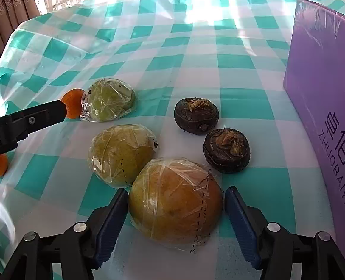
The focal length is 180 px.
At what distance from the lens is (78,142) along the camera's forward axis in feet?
0.623

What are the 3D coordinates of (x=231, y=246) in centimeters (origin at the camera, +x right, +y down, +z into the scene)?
(3.7, 6.8, 10.0)

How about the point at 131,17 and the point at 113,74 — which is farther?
the point at 131,17

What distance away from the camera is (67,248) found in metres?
0.055

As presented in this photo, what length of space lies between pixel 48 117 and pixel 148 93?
0.133m

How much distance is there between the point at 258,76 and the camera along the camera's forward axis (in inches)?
8.87

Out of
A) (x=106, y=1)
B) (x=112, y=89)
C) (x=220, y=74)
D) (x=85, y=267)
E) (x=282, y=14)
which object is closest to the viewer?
(x=85, y=267)

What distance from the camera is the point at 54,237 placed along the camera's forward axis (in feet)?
0.214

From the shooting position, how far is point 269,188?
0.121 m

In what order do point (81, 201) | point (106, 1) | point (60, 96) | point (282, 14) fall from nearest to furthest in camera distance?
point (81, 201), point (60, 96), point (282, 14), point (106, 1)

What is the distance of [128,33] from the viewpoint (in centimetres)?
45.7

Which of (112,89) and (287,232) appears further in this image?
(112,89)

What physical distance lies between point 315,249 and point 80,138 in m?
0.225

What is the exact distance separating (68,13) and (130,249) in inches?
25.60

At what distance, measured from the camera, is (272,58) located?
263 millimetres

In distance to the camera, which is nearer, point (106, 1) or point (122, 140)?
point (122, 140)

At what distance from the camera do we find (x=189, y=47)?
1.057ft

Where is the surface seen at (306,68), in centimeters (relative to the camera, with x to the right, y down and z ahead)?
(12.5, -6.9, 12.9)

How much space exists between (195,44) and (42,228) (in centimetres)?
38.3

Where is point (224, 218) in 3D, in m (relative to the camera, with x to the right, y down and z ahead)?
(0.036, 0.053, 0.114)

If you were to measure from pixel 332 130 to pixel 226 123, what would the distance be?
10.0 cm

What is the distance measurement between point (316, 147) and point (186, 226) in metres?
0.129

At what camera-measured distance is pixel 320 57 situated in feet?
0.319
